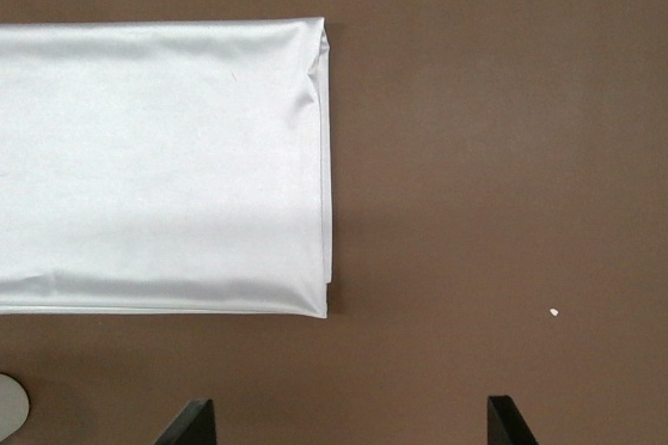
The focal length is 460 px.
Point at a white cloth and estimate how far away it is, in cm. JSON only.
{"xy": [163, 147], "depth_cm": 55.3}
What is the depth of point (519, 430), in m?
0.124
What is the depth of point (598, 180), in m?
0.542
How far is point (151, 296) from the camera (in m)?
0.574
